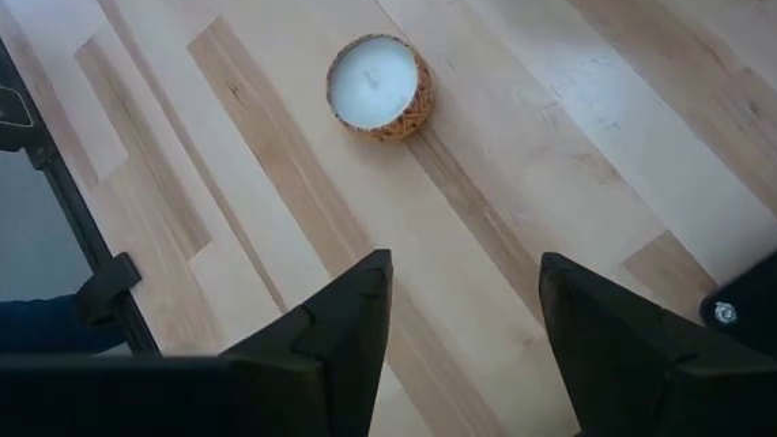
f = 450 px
How wide does the hand have to open to take the orange-patterned tealight? Tell me briefly.
Around 0.065 m, I'd say.
